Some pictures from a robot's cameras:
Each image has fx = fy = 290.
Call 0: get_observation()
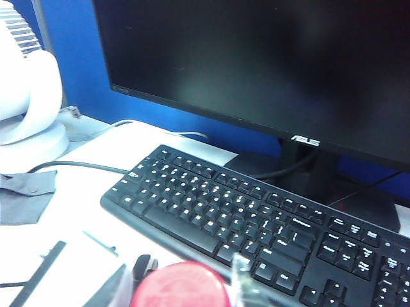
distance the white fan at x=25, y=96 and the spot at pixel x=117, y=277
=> 20.1 in
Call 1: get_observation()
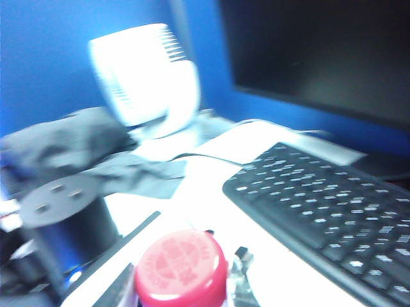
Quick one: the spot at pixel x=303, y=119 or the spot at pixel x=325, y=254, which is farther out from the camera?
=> the spot at pixel x=303, y=119
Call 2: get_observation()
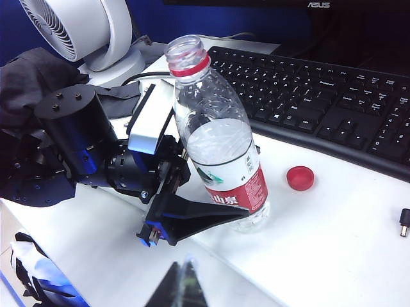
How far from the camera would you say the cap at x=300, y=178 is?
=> 14.3 in
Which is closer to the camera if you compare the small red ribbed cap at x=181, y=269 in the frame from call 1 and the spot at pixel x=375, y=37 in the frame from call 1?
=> the small red ribbed cap at x=181, y=269 in the frame from call 1
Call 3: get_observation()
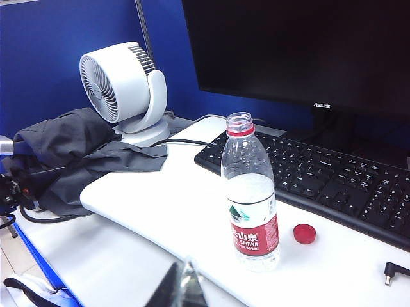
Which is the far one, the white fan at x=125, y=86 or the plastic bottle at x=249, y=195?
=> the white fan
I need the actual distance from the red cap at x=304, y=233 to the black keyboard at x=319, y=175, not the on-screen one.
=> 5.1 in
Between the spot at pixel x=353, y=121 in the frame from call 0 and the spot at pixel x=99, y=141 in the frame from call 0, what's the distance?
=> 18.1 in
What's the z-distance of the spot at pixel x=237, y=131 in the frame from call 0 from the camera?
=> 21.3 in
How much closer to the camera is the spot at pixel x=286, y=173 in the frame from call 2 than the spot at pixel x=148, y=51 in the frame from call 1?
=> 7.6 in
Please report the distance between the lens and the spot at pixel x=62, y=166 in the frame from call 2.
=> 12.0 in
